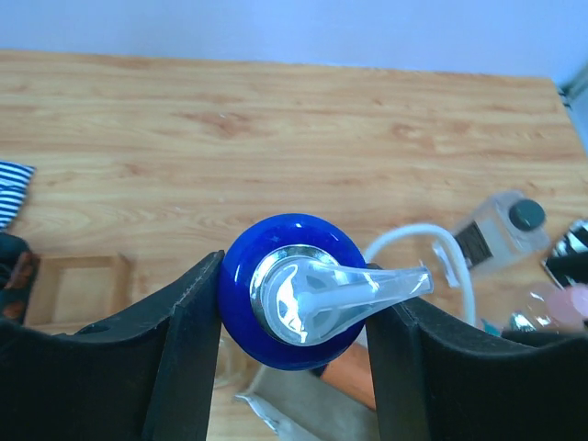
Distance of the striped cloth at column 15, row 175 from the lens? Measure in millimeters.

Around 505 mm

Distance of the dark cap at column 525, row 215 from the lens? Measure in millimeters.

Around 383 mm

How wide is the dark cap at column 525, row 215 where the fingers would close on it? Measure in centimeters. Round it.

Around 4 cm

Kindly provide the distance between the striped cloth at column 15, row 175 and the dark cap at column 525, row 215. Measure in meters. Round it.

Around 0.66 m

